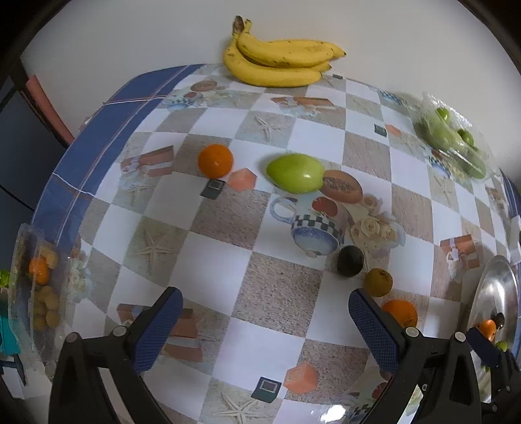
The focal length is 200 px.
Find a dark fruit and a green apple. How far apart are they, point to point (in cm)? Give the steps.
Dark fruit: at (350, 264), depth ≈ 15.5 cm
Green apple: at (295, 173), depth ≈ 17.3 cm
Gap in the image plane ≈ 9.1 cm
Depth gap = 17.3 - 15.5 = 1.8 cm
Distance = √(gap in the image plane² + depth gap²) = √(9.1² + 1.8²) = 9.3 cm
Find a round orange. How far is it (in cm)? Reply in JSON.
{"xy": [216, 159], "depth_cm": 18.7}
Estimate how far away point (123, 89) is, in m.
0.343
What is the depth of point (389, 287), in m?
0.146
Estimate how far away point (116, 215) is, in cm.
20.1
